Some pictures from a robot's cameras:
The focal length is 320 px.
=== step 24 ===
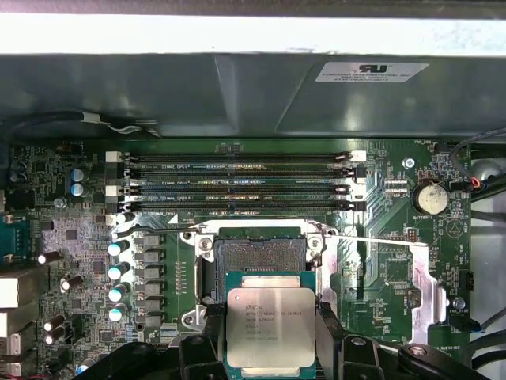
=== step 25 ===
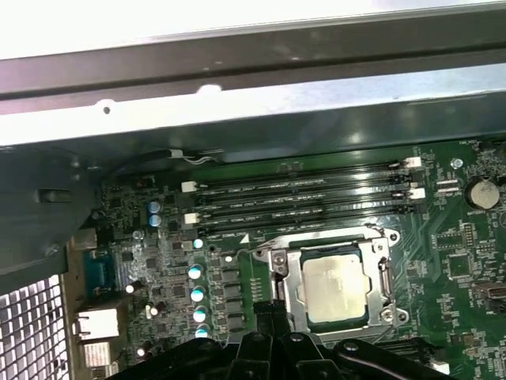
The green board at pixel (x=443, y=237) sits 220 millimetres from the camera.
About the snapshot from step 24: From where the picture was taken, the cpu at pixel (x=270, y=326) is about 149 millimetres away.
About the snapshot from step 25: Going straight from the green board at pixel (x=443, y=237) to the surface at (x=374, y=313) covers 73 millimetres.
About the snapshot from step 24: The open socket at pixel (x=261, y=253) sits 202 millimetres from the camera.
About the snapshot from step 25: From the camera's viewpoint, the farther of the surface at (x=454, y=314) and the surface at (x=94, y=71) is the surface at (x=454, y=314).
